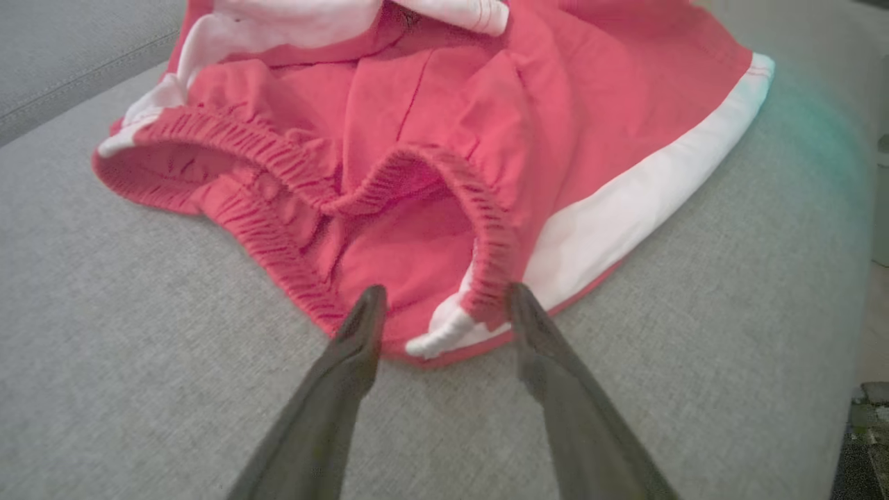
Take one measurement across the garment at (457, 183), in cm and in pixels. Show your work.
Real span ≈ 26.5 cm
Edge pixels: (105, 183), (701, 183)
Span in pixels = 701 − 105 = 596 px
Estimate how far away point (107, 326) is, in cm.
11.9
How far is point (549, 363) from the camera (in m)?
0.076
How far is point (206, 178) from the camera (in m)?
0.138
